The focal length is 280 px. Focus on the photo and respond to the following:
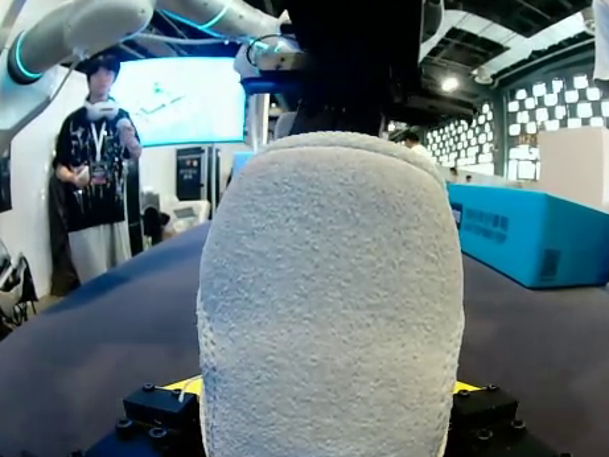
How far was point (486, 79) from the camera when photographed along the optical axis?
4655 mm

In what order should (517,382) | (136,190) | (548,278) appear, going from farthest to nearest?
1. (136,190)
2. (548,278)
3. (517,382)

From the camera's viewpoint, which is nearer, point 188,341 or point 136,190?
point 188,341

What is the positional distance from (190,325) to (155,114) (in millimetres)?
1872

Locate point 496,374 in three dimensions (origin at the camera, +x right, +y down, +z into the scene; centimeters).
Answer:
(13.5, 9.8, 14.0)

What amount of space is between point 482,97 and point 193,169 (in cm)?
647.0

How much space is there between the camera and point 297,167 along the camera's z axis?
0.220 ft

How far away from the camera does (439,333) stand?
5.6 cm

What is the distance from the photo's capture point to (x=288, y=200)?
6.4 cm

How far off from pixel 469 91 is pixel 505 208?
265.25 inches

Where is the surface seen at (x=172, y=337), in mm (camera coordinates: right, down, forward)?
(-110, 84, 196)

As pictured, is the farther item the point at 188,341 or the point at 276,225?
the point at 188,341

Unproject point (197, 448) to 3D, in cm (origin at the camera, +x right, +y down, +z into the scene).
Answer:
(-3.7, 6.9, 6.4)

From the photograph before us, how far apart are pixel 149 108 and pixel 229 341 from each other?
2036 mm

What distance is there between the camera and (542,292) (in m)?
0.278

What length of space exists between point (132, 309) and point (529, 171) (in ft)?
21.614

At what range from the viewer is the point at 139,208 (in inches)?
104.28

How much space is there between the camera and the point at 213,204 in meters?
4.364

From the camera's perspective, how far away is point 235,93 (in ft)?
5.642

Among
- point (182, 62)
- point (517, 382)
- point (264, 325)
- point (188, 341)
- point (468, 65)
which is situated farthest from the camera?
point (468, 65)

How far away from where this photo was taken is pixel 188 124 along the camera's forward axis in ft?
5.455

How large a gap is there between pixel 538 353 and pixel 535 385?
0.165 ft

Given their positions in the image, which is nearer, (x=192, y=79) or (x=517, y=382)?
(x=517, y=382)
